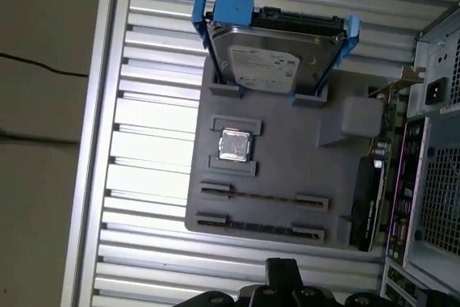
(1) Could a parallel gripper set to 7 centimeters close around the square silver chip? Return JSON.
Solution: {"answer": true}
